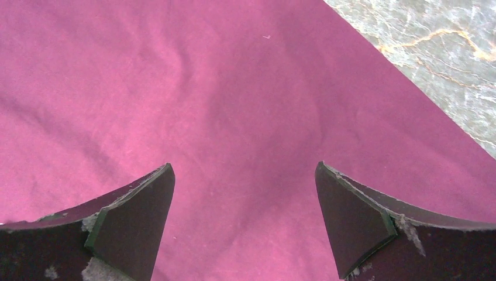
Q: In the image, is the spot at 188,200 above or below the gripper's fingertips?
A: The spot at 188,200 appears below the gripper's fingertips in the image.
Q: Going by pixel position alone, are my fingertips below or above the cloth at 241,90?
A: In the shot, the fingertips are below the cloth at 241,90.
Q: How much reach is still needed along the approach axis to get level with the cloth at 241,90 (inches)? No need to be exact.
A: The forward offset of the cloth at 241,90 from the gripper's fingertips along the tool axis is 4 inches.
